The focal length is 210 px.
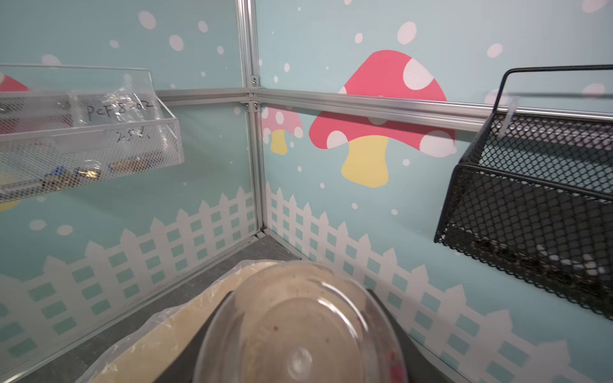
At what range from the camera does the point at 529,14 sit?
9.54 inches

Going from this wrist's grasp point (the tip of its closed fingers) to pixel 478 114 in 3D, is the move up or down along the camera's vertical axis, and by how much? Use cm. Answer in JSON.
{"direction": "up", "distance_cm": 13.2}

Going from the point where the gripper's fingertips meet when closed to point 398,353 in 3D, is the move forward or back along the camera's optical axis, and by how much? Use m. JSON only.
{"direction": "back", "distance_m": 0.026}

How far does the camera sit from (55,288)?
0.438 metres

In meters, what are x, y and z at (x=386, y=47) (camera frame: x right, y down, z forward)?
(0.141, -0.213, 0.354)

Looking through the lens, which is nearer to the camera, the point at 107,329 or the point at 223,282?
the point at 223,282

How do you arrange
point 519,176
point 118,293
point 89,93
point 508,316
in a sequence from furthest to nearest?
point 118,293 > point 89,93 > point 508,316 > point 519,176

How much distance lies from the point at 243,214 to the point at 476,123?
0.641m

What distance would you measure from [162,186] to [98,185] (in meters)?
0.114

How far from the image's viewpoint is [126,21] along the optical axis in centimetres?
39.7

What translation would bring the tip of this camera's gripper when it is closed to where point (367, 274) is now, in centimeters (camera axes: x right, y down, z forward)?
(15.6, 14.7, 41.4)

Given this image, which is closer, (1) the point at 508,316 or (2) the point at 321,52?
(1) the point at 508,316

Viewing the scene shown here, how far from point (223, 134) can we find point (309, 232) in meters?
0.353

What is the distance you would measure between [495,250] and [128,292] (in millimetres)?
727

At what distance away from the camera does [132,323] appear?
0.460 meters

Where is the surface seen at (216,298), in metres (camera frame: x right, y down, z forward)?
(-0.089, 0.110, 0.224)

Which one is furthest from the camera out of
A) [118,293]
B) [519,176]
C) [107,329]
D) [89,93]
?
[118,293]

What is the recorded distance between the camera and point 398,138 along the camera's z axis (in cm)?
37.9

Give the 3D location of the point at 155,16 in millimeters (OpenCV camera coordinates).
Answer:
(-290, -313, 425)

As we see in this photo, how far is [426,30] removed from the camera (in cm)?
31.1

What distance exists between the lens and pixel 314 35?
1.447ft

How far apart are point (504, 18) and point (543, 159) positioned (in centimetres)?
16.3

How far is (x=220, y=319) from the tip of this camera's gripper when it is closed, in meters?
0.035

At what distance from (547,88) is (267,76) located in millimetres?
524

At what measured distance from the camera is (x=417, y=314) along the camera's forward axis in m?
0.441

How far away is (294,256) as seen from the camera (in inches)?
25.41

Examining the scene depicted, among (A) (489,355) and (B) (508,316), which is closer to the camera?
(B) (508,316)
